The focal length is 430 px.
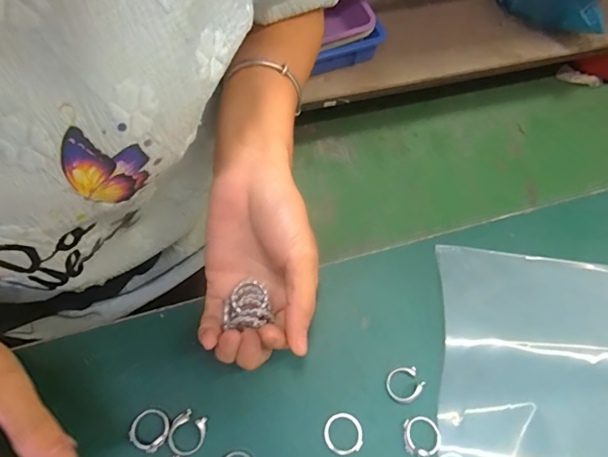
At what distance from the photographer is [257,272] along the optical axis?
0.888 feet

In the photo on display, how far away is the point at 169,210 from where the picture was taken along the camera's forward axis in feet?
1.102

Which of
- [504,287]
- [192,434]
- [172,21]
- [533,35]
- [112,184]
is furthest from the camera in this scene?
[533,35]

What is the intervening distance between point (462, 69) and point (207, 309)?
1.113 meters

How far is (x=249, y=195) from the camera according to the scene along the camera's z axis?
0.836ft

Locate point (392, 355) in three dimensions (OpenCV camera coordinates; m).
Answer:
(0.057, 0.082, 0.281)

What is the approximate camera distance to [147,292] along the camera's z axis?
388mm

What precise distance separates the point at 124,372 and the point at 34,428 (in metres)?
0.069

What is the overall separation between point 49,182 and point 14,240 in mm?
43

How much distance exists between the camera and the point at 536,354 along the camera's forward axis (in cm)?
28.4

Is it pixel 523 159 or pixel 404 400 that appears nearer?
pixel 404 400

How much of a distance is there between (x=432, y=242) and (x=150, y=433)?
0.727 feet

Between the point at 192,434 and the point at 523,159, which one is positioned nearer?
the point at 192,434

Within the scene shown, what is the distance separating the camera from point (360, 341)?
0.943 ft

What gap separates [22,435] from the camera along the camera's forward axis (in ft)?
0.659

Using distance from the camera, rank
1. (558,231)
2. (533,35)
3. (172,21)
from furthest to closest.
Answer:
(533,35)
(558,231)
(172,21)

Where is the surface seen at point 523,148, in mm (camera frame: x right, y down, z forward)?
(610, -224, 1195)

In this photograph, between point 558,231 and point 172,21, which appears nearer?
point 172,21

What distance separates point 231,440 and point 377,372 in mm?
98

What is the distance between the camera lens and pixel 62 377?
26.7 cm

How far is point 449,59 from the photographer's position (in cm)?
116.1

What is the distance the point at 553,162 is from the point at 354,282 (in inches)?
44.00

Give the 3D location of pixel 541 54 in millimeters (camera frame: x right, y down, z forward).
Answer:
(594, -435, 1068)
